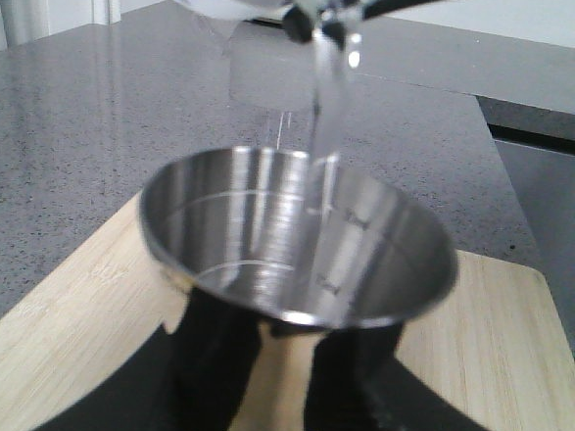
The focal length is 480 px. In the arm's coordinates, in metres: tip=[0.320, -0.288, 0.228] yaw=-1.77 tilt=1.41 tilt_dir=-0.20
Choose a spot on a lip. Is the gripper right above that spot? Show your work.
Lip: at (325, 18)
Spot straight below the gripper: (260, 326)
Gap right in the image ≈ 0.006 m
Gap up in the image ≈ 0.005 m
Image right, in the arm's axes = (cos(yaw), sin(yaw)) = (cos(-1.77), sin(-1.77)) = (-0.198, -0.980)
Image up, in the arm's axes = (-sin(yaw), cos(yaw)) = (0.980, -0.198)
Move = gap right * image right + gap up * image up = 0.006 * (-0.198, -0.980) + 0.005 * (0.980, -0.198) = (0.004, -0.007) m
New position = tip + move = (0.320, -0.288) + (0.004, -0.007) = (0.324, -0.295) m
Distance to move = sqrt(0.004^2 + (-0.007)^2) = 0.008 m
Lined up (within 0.02 m)? 0.008 < 0.02, so yes
